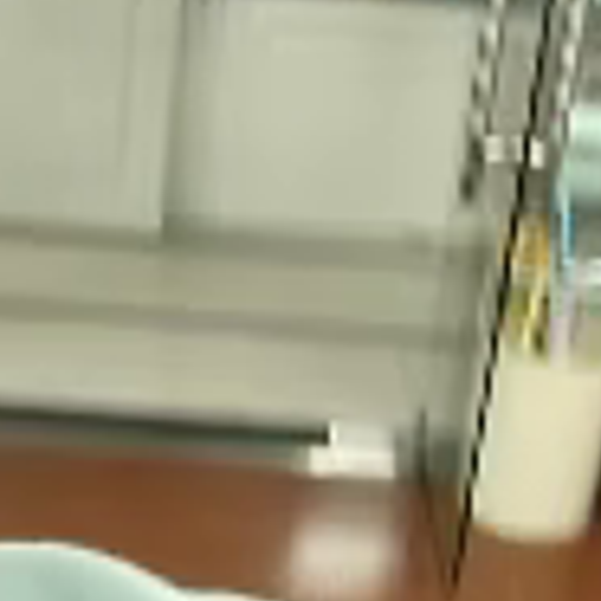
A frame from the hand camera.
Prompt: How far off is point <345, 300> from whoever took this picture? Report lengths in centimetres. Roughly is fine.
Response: Close to 272 cm.

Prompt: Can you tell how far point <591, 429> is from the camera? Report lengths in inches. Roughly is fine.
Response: About 99 in from the camera.

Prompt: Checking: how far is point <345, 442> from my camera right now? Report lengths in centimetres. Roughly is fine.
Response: 279 cm from the camera.

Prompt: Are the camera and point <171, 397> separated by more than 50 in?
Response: Yes

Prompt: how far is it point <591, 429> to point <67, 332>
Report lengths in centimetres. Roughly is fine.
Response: That's roughly 97 cm.

